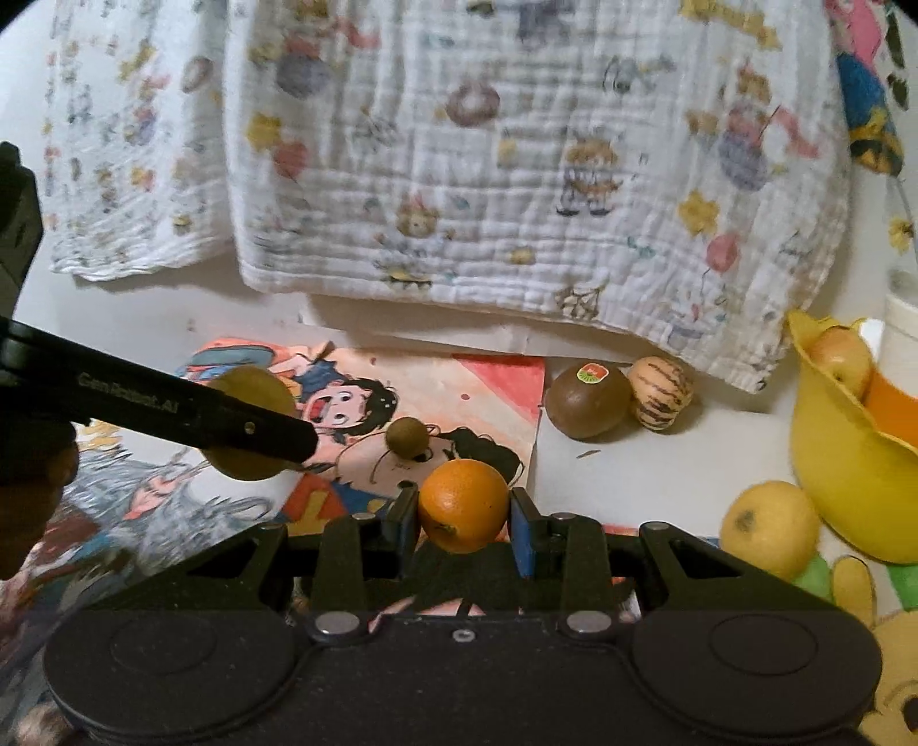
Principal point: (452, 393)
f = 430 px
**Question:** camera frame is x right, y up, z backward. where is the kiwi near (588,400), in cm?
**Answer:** [8.2, -0.3, -27.5]

